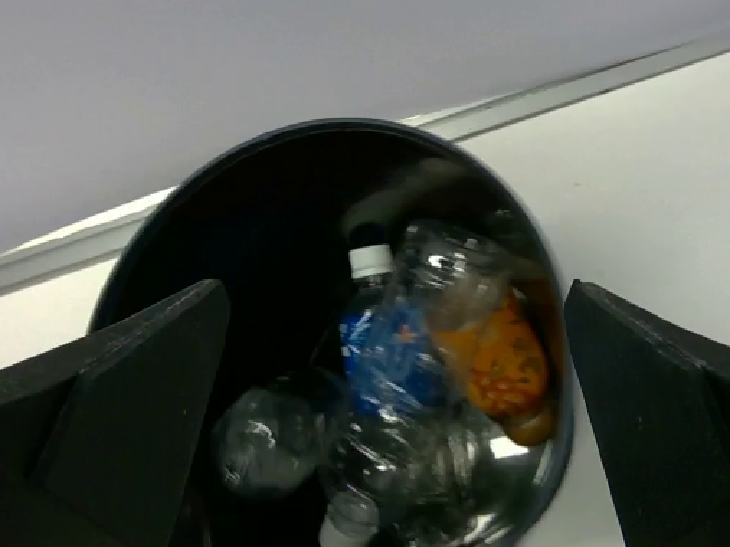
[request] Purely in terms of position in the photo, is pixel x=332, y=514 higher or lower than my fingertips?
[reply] In the photo, pixel x=332, y=514 appears lower than the fingertips.
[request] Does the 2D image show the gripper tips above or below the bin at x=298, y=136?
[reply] In the 2D image, the gripper tips are below the bin at x=298, y=136.
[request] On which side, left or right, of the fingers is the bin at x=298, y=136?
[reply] I'm going with left.
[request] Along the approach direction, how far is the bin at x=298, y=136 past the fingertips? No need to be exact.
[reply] 5 in.
